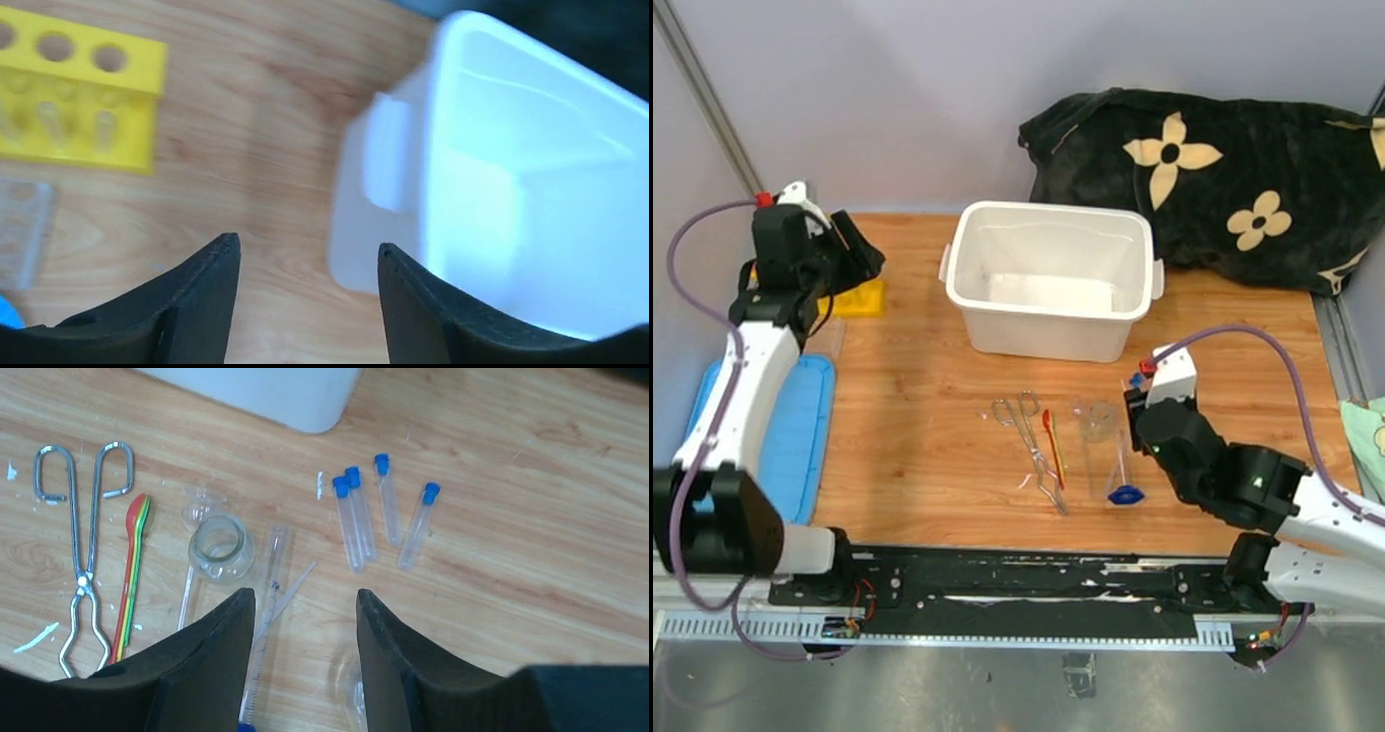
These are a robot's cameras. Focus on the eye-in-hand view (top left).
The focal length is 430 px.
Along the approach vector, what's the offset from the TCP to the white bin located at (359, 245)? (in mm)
About 118 millimeters along the axis.
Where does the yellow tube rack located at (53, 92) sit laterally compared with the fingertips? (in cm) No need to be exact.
My estimate is 20 centimeters to the left.
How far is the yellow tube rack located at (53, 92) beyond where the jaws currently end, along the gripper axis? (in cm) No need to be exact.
Close to 19 centimeters.
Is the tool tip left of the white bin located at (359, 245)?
yes
